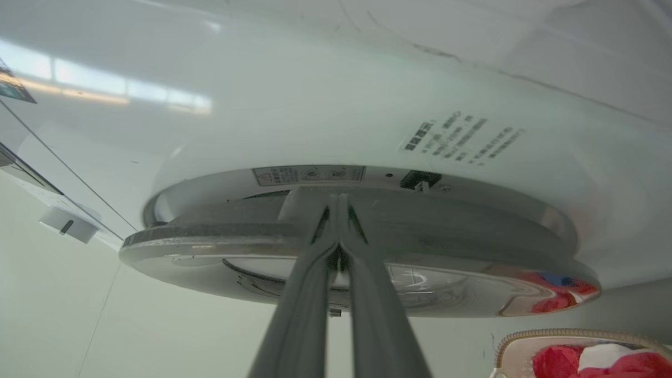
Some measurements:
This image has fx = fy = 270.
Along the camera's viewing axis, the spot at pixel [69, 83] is 106 mm out.
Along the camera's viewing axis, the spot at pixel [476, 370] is 718 mm out.
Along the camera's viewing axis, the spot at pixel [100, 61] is 96 mm out.
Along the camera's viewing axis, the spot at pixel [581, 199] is 164 mm out.
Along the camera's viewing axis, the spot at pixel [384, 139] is 128 mm out.
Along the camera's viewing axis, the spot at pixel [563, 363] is 450 mm out.
